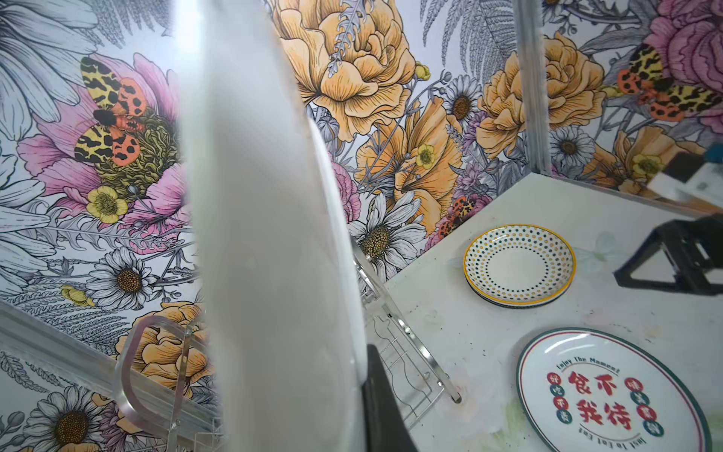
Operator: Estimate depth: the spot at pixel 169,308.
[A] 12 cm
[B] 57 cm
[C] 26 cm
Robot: B
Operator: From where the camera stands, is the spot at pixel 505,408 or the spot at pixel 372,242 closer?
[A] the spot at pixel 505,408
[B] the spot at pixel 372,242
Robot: A
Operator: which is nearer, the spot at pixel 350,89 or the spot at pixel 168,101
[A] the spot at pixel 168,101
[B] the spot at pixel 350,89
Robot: A
